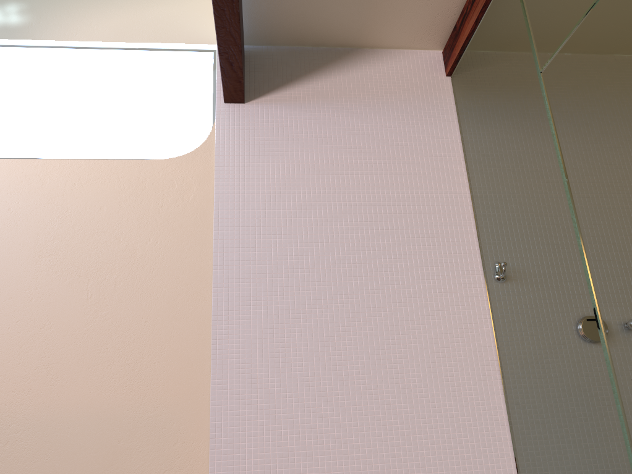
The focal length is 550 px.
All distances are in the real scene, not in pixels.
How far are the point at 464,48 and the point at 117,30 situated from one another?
5.11ft

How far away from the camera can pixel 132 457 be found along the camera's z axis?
1.83 metres

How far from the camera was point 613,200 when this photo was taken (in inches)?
54.5

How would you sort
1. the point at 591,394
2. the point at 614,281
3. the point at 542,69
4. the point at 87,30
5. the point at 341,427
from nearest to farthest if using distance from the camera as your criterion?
the point at 614,281 < the point at 591,394 < the point at 542,69 < the point at 341,427 < the point at 87,30

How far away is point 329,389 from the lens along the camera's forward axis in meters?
1.97

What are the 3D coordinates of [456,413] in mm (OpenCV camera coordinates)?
(514, 643, 1976)

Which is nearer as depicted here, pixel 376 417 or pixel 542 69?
pixel 542 69

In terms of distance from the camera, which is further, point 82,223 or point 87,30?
point 87,30

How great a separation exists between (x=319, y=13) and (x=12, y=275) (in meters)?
1.63

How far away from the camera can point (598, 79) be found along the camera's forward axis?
146cm

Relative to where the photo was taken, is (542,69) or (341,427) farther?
(341,427)

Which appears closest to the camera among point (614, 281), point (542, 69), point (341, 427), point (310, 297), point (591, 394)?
point (614, 281)

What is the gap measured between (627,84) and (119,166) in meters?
1.80

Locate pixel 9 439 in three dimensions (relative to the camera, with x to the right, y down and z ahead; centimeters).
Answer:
(-103, 68, 182)

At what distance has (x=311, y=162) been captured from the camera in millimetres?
2321

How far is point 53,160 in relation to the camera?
2.22 m

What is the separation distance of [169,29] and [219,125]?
58 cm

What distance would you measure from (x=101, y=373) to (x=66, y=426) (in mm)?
202

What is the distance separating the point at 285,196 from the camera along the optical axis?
2.24m

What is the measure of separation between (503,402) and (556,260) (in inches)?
25.6

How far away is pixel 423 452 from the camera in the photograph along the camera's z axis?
1920 millimetres

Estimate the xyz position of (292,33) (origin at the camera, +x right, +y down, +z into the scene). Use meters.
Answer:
(-0.10, -0.92, 2.51)

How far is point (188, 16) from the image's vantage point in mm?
2608
